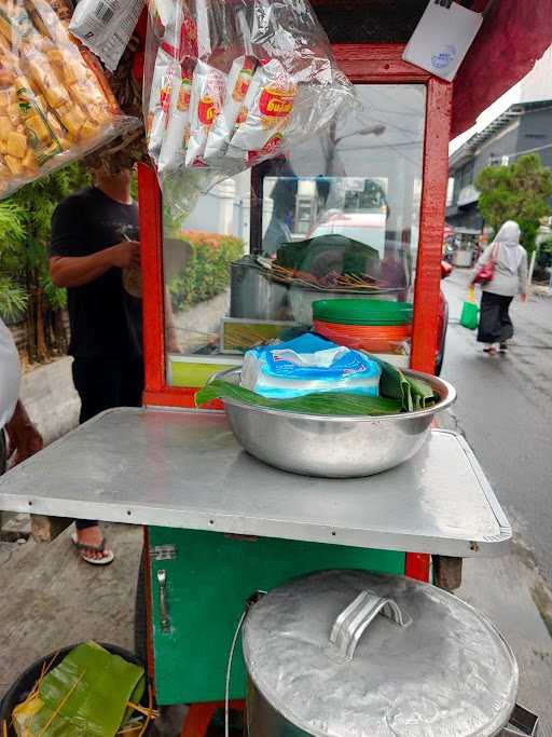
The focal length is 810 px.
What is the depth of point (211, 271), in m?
1.719
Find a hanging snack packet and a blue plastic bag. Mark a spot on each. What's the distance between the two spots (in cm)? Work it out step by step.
Hanging snack packet: at (161, 97), depth: about 121.7 cm
Blue plastic bag: at (308, 369), depth: about 129.4 cm
Offset in the image plane: about 46.9 cm
Depth offset = 129.4 - 121.7 = 7.7 cm
Straight-line distance = sqrt(offset in the image plane^2 + depth offset^2) = sqrt(46.9^2 + 7.7^2) = 47.5 cm
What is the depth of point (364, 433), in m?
1.201
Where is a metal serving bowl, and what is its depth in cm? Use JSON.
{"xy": [333, 434], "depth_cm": 120.0}
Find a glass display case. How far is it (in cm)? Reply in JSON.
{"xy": [299, 242], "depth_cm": 175.0}
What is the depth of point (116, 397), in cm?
233.5
